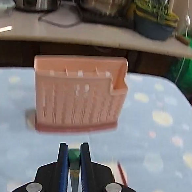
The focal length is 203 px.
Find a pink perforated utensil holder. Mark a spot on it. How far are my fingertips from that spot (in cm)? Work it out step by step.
Where the fingertips would meet: at (73, 148), depth ≈ 13.1 cm
Pink perforated utensil holder: at (78, 96), depth ≈ 37.7 cm
Ahead = object depth - fingertip depth = 37.7 - 13.1 = 24.6 cm
Right of the fingertips ≈ 0.9 cm
Down from the fingertips ≈ -3.3 cm
Straight-line distance = √(ahead² + right² + down²) = √(24.6² + 0.9² + (-3.3)²) = 24.8 cm
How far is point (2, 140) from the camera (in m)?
0.388
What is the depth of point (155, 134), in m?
0.449
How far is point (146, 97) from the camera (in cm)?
56.9
